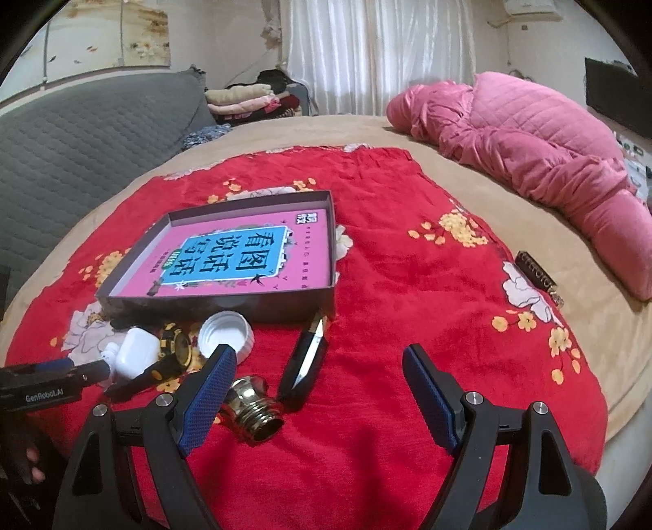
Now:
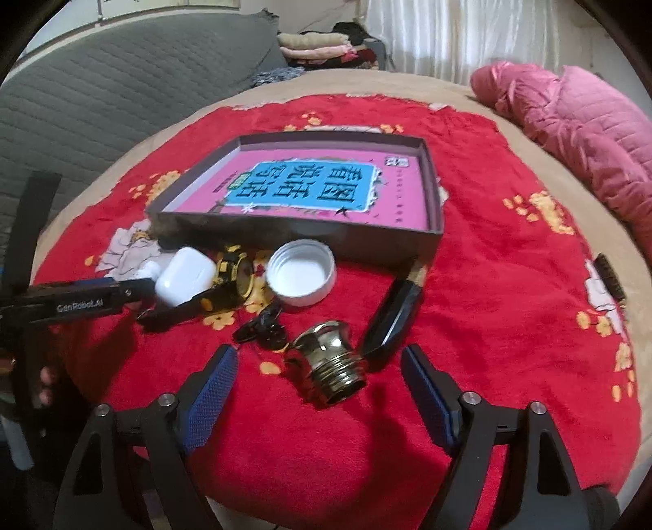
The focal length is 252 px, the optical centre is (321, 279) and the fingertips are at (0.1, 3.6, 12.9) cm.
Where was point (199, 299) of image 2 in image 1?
[150, 371]
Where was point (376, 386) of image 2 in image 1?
[295, 423]
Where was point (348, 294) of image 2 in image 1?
[266, 351]
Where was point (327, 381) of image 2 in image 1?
[248, 422]
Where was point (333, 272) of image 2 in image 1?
[250, 335]
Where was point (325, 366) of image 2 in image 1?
[244, 411]
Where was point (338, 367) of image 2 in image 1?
[254, 411]
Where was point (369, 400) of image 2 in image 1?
[291, 434]
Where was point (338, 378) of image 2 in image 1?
[256, 419]
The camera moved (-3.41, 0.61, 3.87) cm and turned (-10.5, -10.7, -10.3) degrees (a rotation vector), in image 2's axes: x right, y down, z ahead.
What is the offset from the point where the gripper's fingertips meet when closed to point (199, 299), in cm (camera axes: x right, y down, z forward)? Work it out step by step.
Match in image 1: (150, 371)
Lens distortion: too large to triangulate
Depth by eye ≈ 16.7 cm
Right of the camera ≈ -8.9 cm
Down from the camera ≈ 1.4 cm
From the fingertips = (right, down, depth) − fingertips = (-8.9, 1.4, 16.7) − (0.1, 3.6, 12.9) = (-9.0, -2.2, 3.8) cm
Between the fingers? no
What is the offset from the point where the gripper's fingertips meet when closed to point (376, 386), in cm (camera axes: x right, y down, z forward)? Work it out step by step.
Match in image 1: (295, 423)
Lens distortion: too large to triangulate
Depth by eye ≈ 13.6 cm
Right of the camera ≈ 3.2 cm
Down from the camera ≈ 6.3 cm
From the fingertips = (right, down, depth) − fingertips = (3.2, 6.3, 13.6) − (0.1, 3.6, 12.9) = (3.1, 2.7, 0.7) cm
Between the fingers? no
